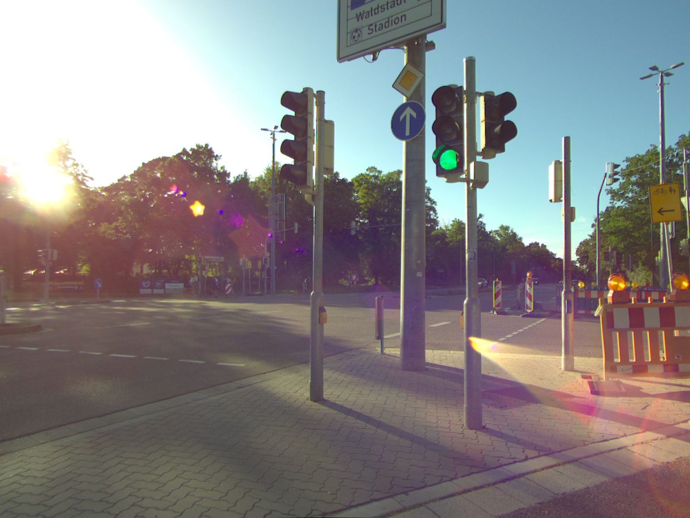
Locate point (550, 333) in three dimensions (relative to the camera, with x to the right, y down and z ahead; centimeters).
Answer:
(497, 174, 1048)

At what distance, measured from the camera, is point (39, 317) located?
12.5m

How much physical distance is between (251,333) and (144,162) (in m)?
66.6

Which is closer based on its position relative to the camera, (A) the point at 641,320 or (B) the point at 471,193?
(B) the point at 471,193

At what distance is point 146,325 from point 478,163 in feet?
31.4

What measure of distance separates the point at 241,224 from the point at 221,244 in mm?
4070

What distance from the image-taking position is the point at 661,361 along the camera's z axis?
5.73 m

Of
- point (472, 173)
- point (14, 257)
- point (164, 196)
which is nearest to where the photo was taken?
point (472, 173)

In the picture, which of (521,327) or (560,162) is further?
(521,327)

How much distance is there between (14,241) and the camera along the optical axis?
41967 mm

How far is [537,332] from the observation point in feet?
34.9

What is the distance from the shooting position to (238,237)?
165 feet

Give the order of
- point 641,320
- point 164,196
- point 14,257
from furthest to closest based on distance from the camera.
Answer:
1. point 164,196
2. point 14,257
3. point 641,320

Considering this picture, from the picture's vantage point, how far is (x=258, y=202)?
2083 inches

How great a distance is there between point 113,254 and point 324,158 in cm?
4424

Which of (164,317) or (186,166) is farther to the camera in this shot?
(186,166)

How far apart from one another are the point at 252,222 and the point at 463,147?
47961mm

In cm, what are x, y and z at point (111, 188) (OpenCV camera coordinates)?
(-3196, -926, 5705)

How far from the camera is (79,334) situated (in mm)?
9026

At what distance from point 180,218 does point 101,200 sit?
17620 millimetres

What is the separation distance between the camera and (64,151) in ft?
140

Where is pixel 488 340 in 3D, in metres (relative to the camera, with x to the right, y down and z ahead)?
(3.05, 1.68, 9.18)

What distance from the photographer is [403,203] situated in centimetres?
663
